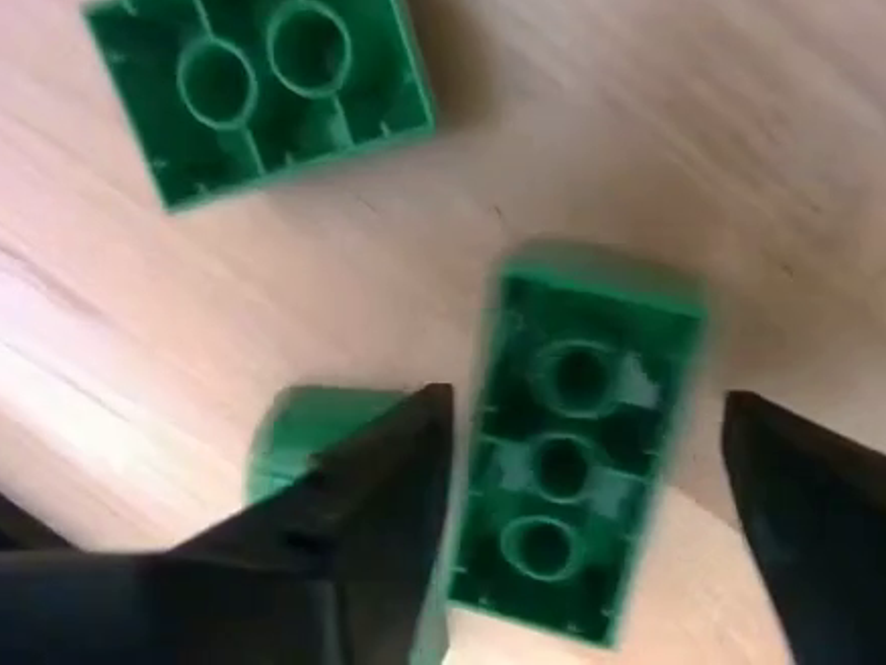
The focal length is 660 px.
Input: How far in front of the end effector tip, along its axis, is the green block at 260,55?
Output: 0.5 centimeters ahead.
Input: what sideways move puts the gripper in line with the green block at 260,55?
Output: Roughly 5.1 centimeters to the left.
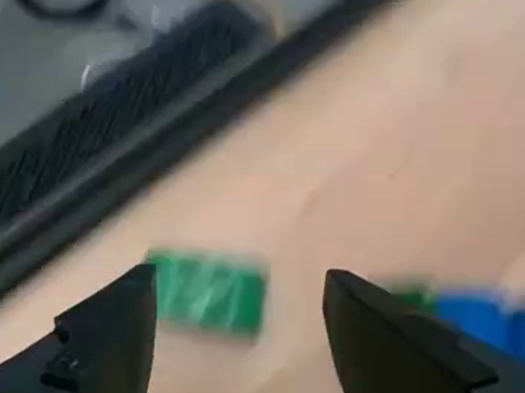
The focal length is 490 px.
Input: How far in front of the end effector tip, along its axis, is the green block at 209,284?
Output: 10.3 centimeters ahead.
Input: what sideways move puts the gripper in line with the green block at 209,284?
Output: Roughly 0.7 centimeters to the left.
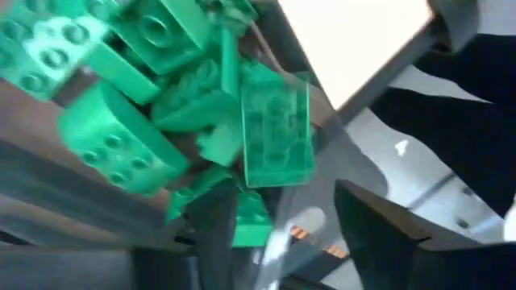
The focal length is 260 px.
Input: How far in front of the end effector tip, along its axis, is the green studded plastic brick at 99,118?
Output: 1.5 centimeters ahead.
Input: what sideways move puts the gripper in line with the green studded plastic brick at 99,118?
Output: Roughly 8.1 centimeters to the left.
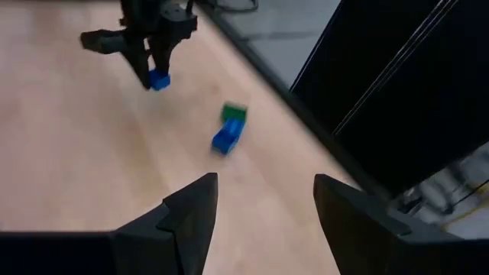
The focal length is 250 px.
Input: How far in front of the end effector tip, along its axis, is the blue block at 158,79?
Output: 33.1 centimeters ahead.
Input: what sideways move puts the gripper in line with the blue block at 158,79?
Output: Roughly 16.0 centimeters to the left.
